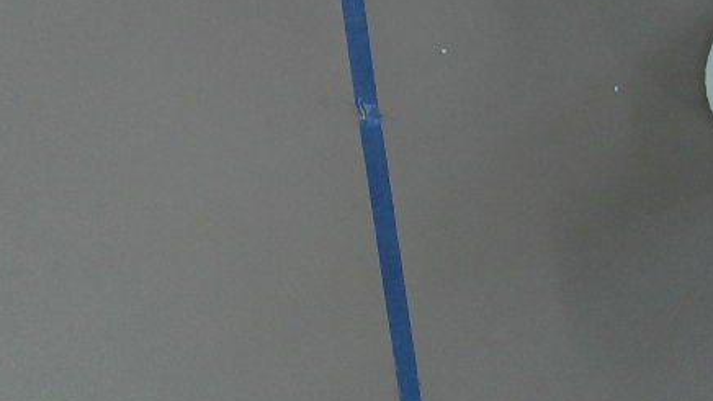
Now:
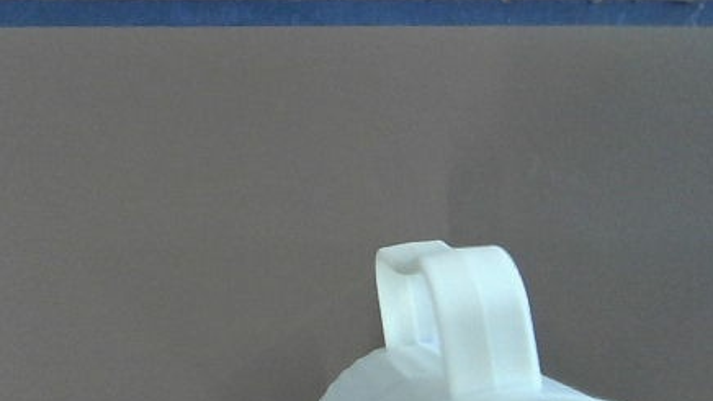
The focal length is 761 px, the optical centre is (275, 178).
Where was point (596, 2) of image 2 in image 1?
out of view
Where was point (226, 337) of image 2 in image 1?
[662, 15]
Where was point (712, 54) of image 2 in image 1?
out of view
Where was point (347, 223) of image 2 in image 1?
out of view
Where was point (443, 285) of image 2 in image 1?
out of view
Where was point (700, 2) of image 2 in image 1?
out of view
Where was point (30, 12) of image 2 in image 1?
out of view
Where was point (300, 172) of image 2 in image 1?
out of view
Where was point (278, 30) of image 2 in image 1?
out of view
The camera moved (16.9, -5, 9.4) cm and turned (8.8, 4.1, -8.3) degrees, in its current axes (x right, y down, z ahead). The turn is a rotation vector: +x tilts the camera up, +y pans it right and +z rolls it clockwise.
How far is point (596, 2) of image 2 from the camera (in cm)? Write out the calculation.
Same point in image 1: out of view, so can't triangulate
Depth ≈ 27.3 cm
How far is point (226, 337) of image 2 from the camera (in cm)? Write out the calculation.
Same point in image 1: (662, 15)
Lens distortion: small
With the camera's turn undone = (662, 15) rotated by (-8.8, -4.1, 8.3) degrees = (601, 188)
Parallax in x = 601 - 226 = 375 px
Pixels from centre = 601 - 275 = 326 px
Depth = (focal length × move right - pixels from centre × move ahead) / parallax = (761 × 16.9 - 326 × 9.4) / 375 = (12860.9 - 3064.4) / 375 = 9796.5 / 375 = 26.1 cm
